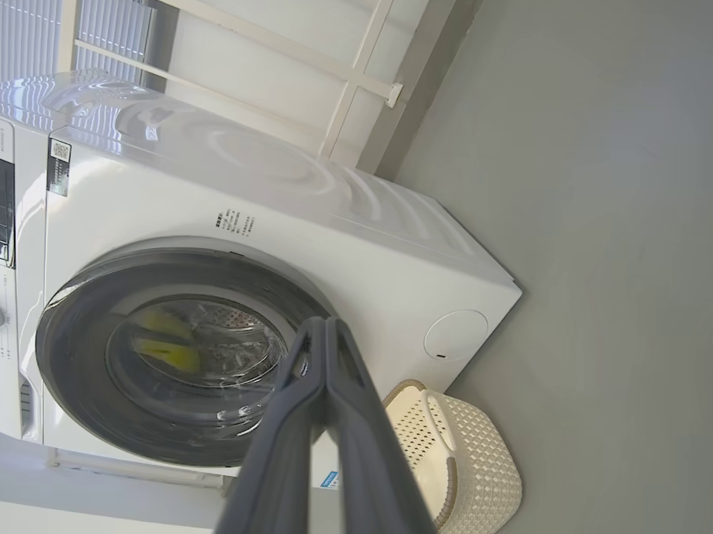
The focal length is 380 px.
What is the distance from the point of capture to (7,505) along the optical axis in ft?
4.011

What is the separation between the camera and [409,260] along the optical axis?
0.508 m

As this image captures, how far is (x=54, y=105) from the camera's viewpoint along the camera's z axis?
414 millimetres

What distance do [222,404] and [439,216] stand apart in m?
0.507

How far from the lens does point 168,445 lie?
599 mm

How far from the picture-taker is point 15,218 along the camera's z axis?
39.8cm

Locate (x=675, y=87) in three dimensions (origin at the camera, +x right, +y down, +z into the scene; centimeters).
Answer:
(37.1, -20.9, 47.0)

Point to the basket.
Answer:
[461, 462]

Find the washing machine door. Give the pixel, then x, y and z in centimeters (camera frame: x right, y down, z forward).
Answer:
[74,361], at (-39.2, 13.3, 48.4)

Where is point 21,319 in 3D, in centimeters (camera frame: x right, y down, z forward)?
(-46.0, 7.3, 46.7)

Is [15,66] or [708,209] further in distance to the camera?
[15,66]

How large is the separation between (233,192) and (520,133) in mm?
543

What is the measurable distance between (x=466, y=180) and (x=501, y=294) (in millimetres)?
349

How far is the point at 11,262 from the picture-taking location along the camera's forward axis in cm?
42.5

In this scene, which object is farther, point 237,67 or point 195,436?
point 237,67

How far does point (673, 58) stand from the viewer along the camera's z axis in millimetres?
482

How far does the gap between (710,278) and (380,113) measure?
2.878 feet

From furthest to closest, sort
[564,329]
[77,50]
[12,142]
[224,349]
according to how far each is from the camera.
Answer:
[77,50]
[224,349]
[564,329]
[12,142]

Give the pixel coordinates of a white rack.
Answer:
(353, 74)

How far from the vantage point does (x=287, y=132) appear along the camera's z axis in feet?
3.553
